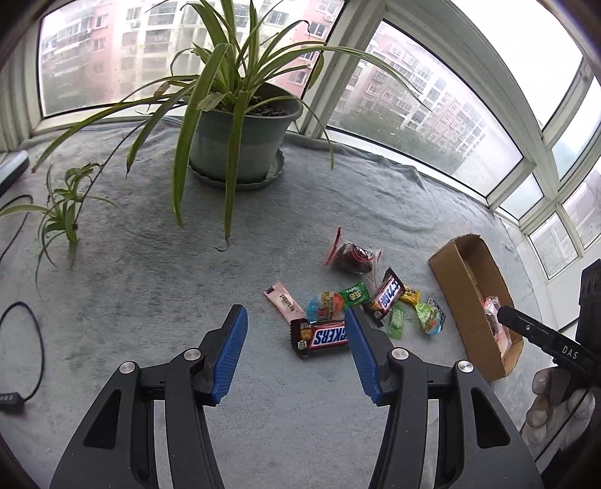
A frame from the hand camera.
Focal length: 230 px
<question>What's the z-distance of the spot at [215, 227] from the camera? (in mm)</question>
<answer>Roughly 256 millimetres from the viewpoint.</answer>
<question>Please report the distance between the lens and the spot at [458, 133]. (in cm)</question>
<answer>The depth is 48.5 centimetres.</answer>
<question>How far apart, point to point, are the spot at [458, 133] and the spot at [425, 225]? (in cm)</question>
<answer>The distance is about 36.1 centimetres.</answer>
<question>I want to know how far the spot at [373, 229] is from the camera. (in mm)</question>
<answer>It's roughly 348 millimetres from the lens.</answer>
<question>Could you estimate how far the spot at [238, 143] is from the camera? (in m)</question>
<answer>Depth: 0.172 metres.</answer>
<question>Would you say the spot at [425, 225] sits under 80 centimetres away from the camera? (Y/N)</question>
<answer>Y.</answer>
